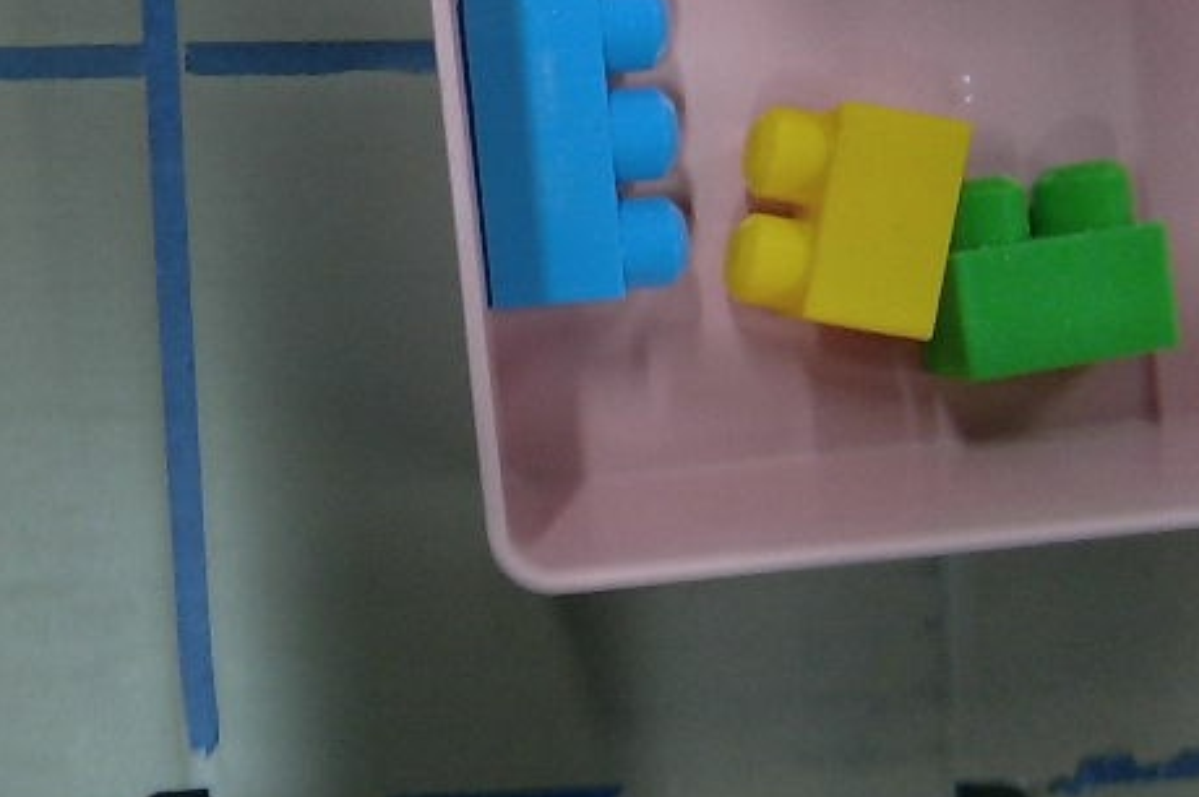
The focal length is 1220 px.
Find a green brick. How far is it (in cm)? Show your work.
Position in the image: (1043, 300)
Endpoints: (946, 286), (1167, 251)
Apparent size = √((1167 − 946)² + (286 − 251)²) = 224 px
True size ≈ 6.6 cm
Depth = focal length × true size / apparent size = 1220 × 6.6 / 224 = 35.9 cm
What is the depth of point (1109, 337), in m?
0.357
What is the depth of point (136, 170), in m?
0.364
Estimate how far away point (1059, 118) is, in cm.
37.0
